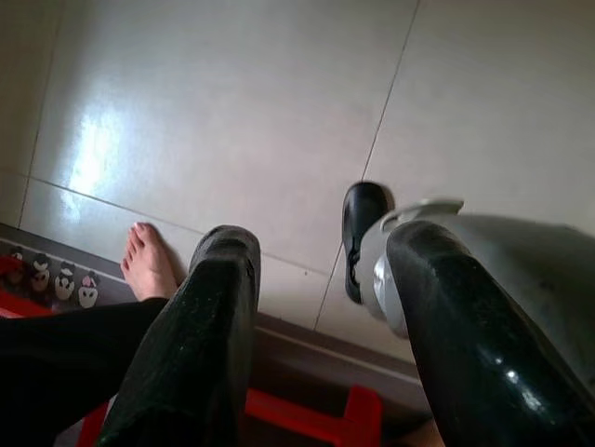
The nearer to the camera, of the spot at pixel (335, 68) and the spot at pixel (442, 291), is the spot at pixel (442, 291).
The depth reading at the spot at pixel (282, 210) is 643 millimeters.
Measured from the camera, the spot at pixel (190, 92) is 643 millimeters away.
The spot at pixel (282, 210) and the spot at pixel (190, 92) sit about 258 millimeters from each other.
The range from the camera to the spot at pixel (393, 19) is 584 millimeters.
